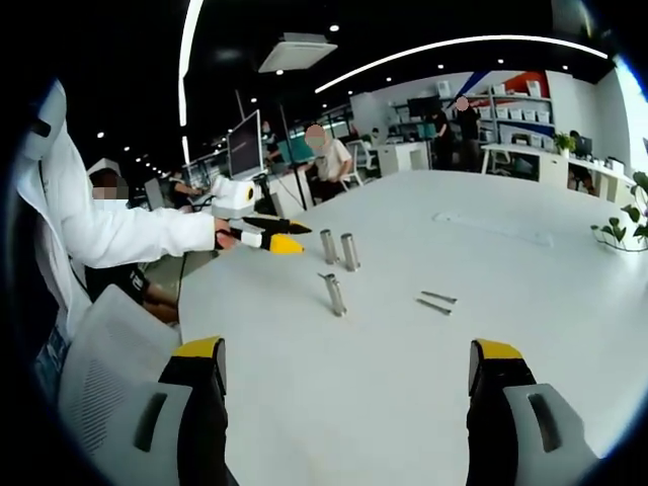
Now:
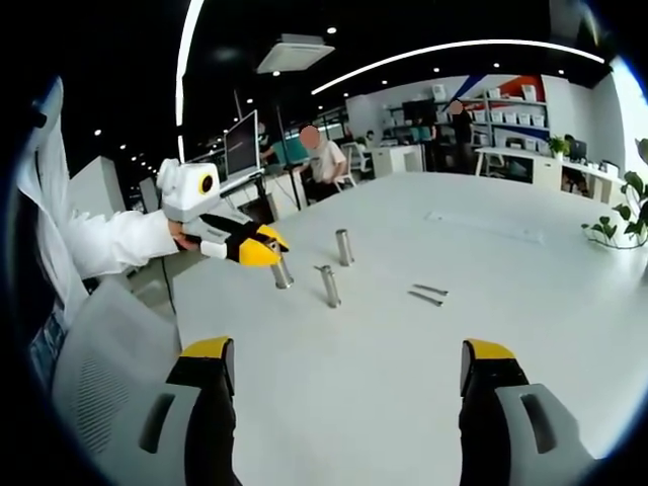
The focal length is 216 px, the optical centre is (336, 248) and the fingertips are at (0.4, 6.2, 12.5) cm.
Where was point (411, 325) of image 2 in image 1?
[418, 335]
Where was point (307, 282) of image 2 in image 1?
[311, 289]
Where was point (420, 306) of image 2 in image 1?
[427, 315]
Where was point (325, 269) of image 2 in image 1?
[329, 278]
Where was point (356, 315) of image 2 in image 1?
[363, 324]
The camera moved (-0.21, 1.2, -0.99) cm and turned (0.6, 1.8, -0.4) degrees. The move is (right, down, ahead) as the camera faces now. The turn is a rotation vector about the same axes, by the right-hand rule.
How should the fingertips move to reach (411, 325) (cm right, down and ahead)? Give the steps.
Same point in image 1: (418, 335)
Lens distortion: too large to triangulate
Depth ≈ 23.5 cm
Right of the camera ≈ 9.0 cm
Down from the camera ≈ 9.2 cm
From the fingertips = (right, down, depth) - fingertips = (9.0, 9.2, 23.5) - (0.4, 6.2, 12.5) = (8.6, 3.0, 11.0) cm
Between the fingers? no
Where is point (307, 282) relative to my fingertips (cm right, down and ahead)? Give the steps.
Same point in image 1: (311, 289)
Lens distortion: small
Corrected for the turn = (311, 289) rotated by (-0.6, -1.8, 0.4) degrees = (304, 291)
Disparity in y = 291 - 282 = 9 px, too small to triangulate
Depth ≈ 35.9 cm
Right of the camera ≈ -4.9 cm
Down from the camera ≈ 5.9 cm
From the fingertips = (right, down, depth) - fingertips = (-4.9, 5.9, 35.9) - (0.4, 6.2, 12.5) = (-5.3, -0.3, 23.4) cm
Between the fingers? no
